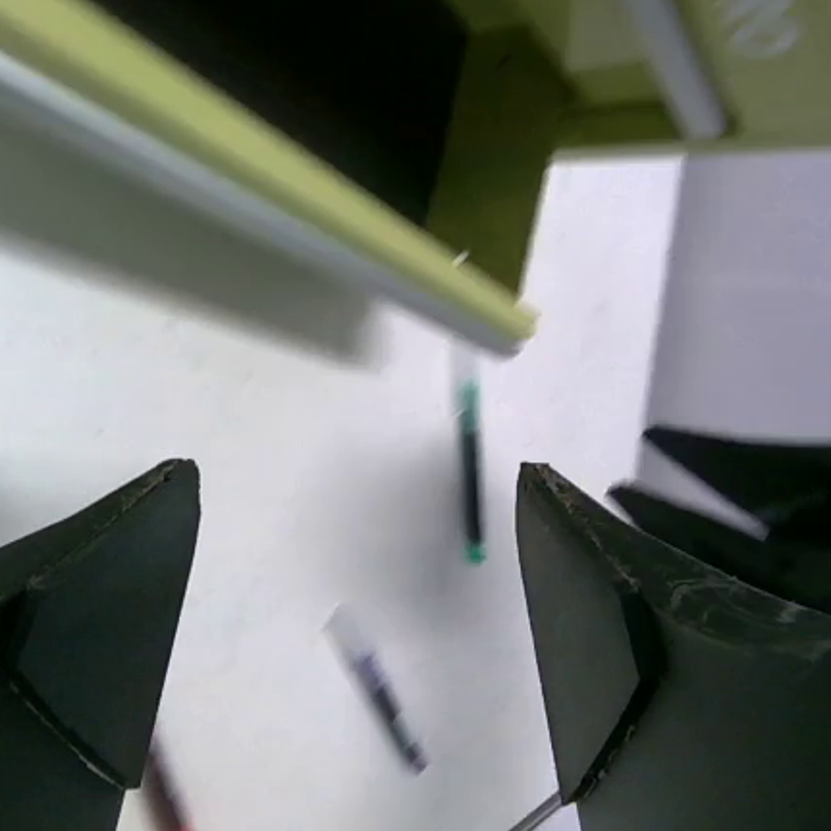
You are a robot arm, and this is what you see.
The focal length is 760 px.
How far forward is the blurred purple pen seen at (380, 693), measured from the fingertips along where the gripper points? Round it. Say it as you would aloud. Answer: four centimetres
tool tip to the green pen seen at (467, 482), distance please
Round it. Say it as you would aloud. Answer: thirty centimetres
